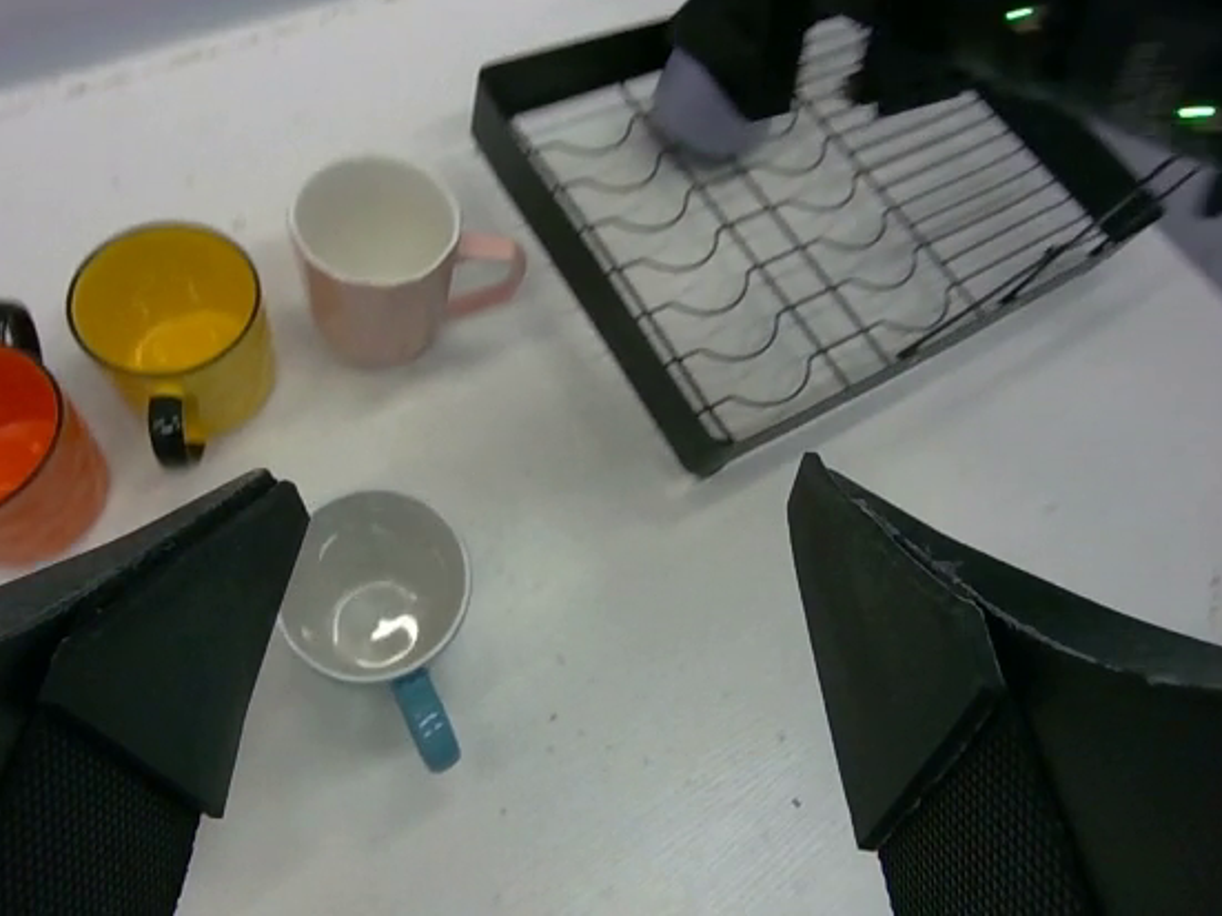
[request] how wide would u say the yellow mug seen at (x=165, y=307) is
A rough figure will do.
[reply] 8 cm
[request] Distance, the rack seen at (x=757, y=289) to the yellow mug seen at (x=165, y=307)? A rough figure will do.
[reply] 36 cm
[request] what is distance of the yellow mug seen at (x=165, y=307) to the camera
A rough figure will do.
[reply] 47 cm
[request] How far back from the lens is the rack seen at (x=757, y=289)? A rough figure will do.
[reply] 57 cm
